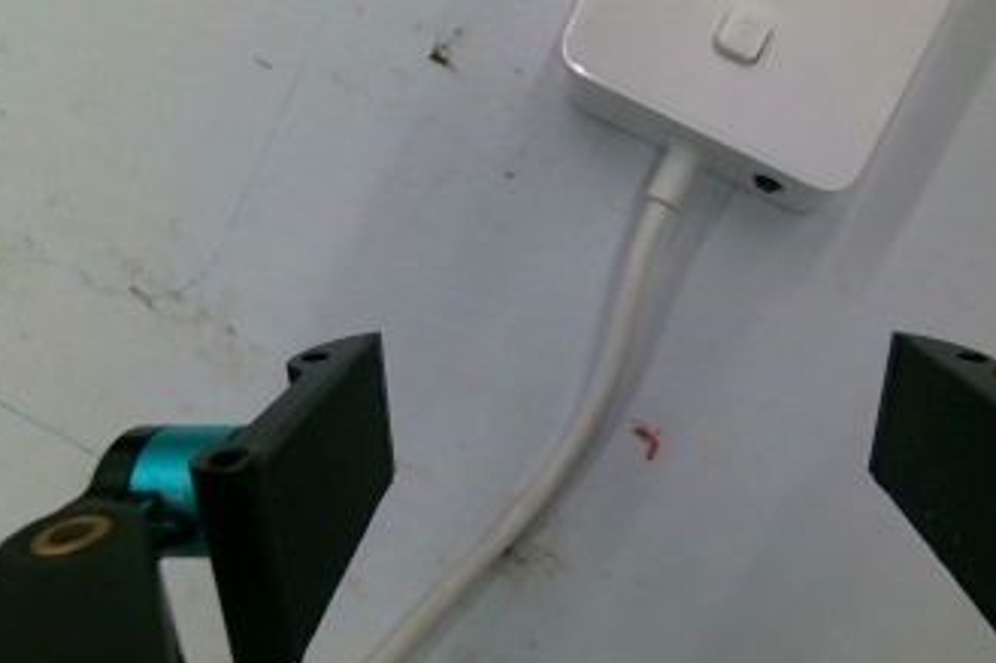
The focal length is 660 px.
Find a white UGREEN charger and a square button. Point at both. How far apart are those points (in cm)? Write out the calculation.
White UGREEN charger: pixel (770, 80), depth: about 16.9 cm
Square button: pixel (737, 43), depth: about 16.8 cm
Offset in the image plane: about 1.3 cm
Depth offset = 16.9 - 16.8 = 0.1 cm
Distance = sqrt(offset in the image plane^2 + depth offset^2) = sqrt(1.3^2 + 0.1^2) = 1.3 cm
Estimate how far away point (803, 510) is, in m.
0.203
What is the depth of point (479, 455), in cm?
21.0
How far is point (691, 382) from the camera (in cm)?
20.4
